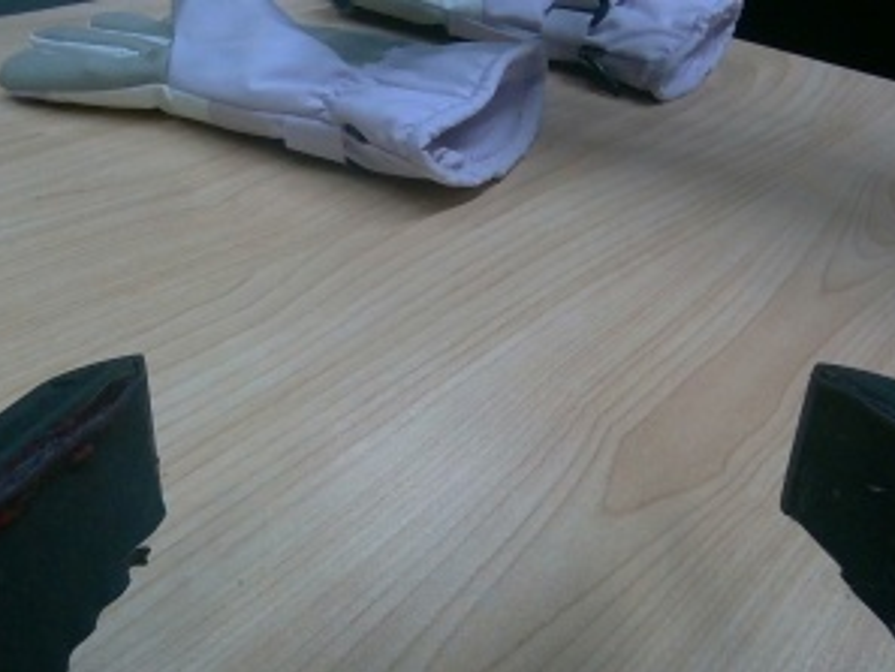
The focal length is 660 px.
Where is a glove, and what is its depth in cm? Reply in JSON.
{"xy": [408, 109], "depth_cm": 23.6}
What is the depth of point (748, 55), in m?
0.391
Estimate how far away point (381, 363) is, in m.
0.183
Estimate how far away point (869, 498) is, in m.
0.076
